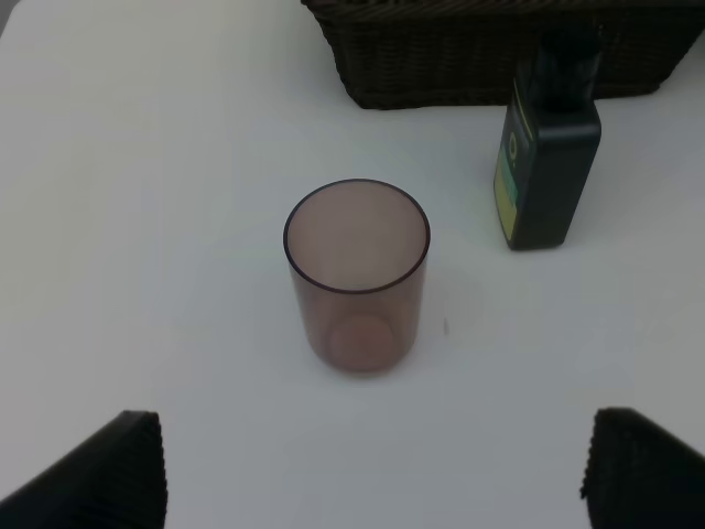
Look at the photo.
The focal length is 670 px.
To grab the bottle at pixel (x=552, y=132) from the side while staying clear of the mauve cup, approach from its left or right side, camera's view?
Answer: right
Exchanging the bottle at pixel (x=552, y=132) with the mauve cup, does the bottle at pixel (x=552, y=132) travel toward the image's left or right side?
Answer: left
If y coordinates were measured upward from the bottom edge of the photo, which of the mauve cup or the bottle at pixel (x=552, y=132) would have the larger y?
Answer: the bottle
